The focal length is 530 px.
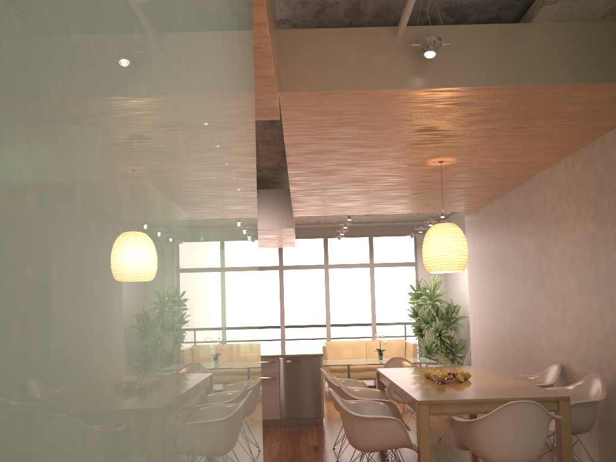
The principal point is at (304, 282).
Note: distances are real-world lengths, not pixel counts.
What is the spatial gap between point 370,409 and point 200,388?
3.78 metres

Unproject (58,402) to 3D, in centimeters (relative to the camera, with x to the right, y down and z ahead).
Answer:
(-11, 5, 24)

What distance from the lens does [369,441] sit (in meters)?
3.69

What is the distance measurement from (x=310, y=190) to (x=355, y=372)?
4888 mm

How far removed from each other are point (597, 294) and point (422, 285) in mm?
6931

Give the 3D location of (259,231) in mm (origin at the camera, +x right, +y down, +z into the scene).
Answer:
(-645, -743, 7691)

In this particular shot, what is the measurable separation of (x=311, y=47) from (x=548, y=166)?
3.07m

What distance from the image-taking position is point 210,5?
711mm

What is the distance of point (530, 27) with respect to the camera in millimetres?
3316

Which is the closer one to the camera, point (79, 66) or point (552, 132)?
point (79, 66)

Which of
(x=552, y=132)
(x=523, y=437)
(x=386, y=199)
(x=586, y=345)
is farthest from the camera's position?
(x=386, y=199)

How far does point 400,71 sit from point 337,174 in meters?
2.02

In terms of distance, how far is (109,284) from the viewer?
312mm

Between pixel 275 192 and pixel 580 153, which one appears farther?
pixel 275 192

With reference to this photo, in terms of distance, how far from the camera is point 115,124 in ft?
1.08

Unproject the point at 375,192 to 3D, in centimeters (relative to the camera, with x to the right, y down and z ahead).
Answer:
(83, -104, 617)

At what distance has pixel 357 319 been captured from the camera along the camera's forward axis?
1187 cm

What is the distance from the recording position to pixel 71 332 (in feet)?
0.85

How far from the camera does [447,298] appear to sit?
11707 millimetres

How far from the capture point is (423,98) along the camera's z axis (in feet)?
11.3

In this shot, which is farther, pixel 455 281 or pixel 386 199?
pixel 455 281

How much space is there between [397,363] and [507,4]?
4003mm

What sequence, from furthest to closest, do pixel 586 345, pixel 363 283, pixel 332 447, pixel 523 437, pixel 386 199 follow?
1. pixel 363 283
2. pixel 386 199
3. pixel 332 447
4. pixel 586 345
5. pixel 523 437
